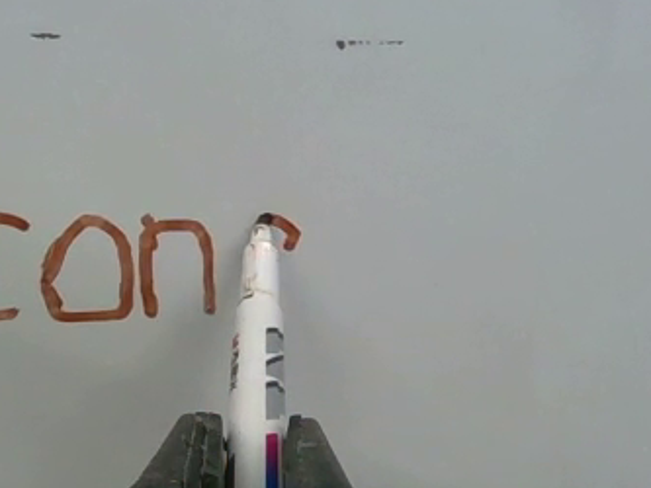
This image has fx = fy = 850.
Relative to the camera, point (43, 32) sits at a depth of 18.2 centimetres.
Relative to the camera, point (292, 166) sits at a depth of 19.8 centimetres.
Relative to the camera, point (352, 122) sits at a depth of 19.6 centimetres.
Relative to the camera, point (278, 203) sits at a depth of 20.0 centimetres.
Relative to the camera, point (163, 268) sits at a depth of 20.1 centimetres.
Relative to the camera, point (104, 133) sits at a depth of 19.0 centimetres.
